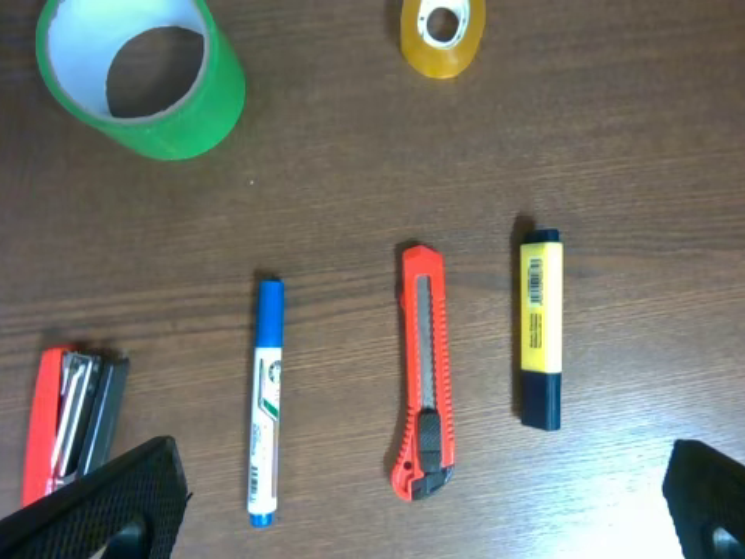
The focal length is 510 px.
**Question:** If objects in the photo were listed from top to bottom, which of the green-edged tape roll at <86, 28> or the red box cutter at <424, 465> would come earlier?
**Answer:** The green-edged tape roll.

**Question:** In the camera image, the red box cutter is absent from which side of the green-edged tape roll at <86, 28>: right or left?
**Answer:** Left.

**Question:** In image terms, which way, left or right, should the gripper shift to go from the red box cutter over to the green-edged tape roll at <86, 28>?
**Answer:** Left.

